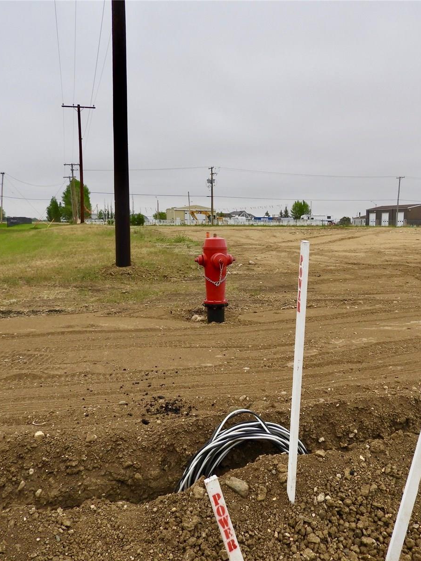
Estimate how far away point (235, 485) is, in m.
2.449
